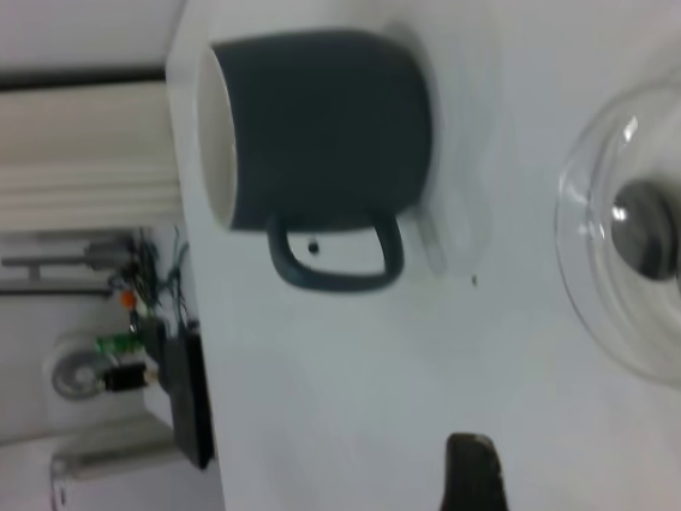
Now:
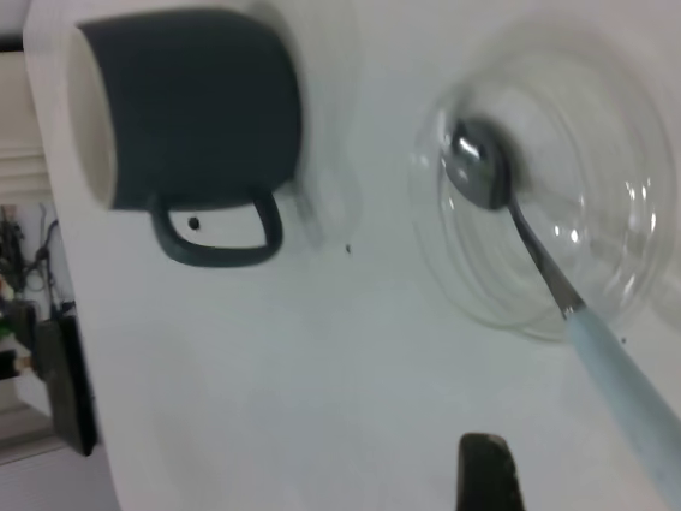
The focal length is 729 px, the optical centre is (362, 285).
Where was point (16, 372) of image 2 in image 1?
[145, 383]
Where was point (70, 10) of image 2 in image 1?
[208, 37]
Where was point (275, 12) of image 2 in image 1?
[407, 29]
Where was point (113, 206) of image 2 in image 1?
[233, 226]
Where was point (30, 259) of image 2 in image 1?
[163, 277]
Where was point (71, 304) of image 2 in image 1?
[196, 322]
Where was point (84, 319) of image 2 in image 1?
[207, 337]
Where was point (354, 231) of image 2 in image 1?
[482, 260]
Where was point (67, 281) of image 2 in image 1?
[193, 301]
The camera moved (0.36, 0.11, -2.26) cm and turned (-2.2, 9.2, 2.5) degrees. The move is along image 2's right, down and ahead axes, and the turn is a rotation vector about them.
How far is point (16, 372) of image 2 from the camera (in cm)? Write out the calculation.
Same point in image 1: (145, 383)
Lens distortion: small
Corrected for the turn = (145, 383) rotated by (2.2, -9.2, -2.5) degrees = (16, 372)
Shift in x = 16 - 16 = 0 px, too small to triangulate
Depth by eye ≈ 222.3 cm
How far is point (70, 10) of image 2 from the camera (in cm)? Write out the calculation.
Same point in image 1: (208, 37)
Lens distortion: small
Corrected for the turn = (208, 37) rotated by (2.2, -9.2, -2.5) degrees = (65, 2)
Shift in y = 2 - 10 = -8 px, too small to triangulate
Depth by eye ≈ 65.1 cm
